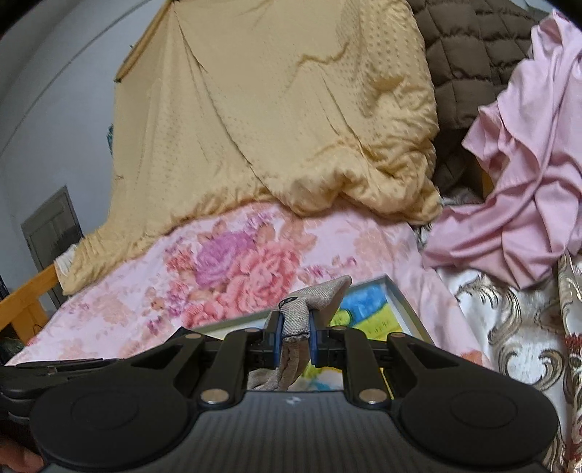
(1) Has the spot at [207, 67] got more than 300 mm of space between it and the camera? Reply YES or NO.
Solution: YES.
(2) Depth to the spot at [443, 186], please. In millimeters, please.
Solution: 502 mm.
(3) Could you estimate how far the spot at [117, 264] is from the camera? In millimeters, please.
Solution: 625 mm.
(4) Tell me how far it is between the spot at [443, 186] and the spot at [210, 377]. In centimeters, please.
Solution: 58.2 cm.
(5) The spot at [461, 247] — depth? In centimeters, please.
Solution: 29.0 cm.
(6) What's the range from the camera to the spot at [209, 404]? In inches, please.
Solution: 2.1 in.
